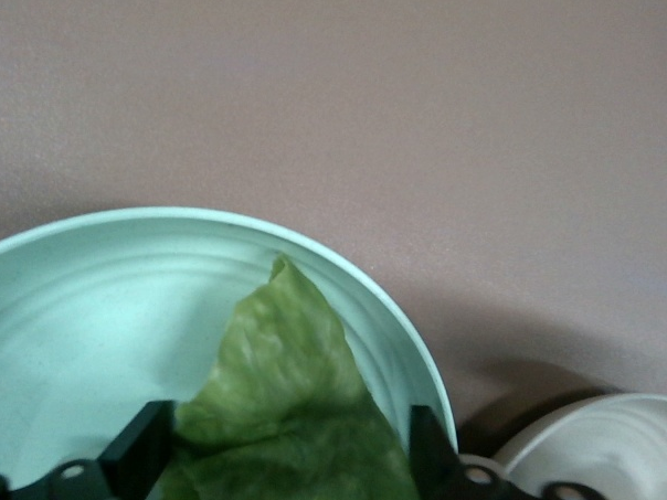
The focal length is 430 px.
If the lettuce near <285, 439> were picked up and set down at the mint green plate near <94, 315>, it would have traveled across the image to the left.
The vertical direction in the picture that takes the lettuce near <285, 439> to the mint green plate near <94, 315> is up.
